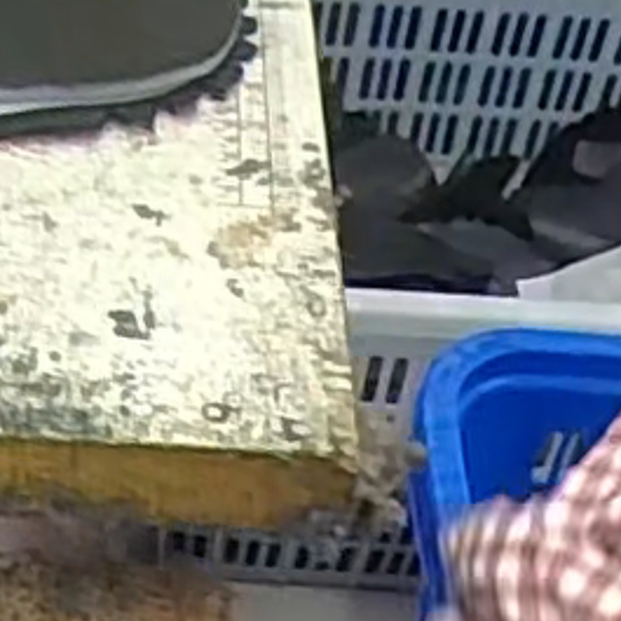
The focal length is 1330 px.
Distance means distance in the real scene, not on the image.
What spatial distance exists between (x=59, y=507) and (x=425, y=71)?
3.710 ft

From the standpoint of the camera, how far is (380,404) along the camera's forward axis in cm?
105.7

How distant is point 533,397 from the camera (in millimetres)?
923

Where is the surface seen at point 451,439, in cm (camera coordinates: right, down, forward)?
(8.8, 8.2, 85.7)

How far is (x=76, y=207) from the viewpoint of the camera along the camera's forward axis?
437 mm

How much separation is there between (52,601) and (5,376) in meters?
0.071

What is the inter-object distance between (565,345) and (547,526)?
63.2 centimetres

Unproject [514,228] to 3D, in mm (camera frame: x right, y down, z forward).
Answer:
(194, -78, 1324)

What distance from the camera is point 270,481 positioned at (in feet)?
1.233

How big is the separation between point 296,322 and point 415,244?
0.885 m

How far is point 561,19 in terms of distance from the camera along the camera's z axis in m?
1.403

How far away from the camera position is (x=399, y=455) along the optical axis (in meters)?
0.409

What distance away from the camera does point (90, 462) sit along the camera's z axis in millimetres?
366

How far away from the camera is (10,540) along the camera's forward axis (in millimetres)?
398

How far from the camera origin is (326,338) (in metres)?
0.406

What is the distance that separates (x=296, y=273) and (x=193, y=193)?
51mm

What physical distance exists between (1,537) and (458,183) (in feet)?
3.281

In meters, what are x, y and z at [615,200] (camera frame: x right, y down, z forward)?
(0.276, -0.099, 1.271)
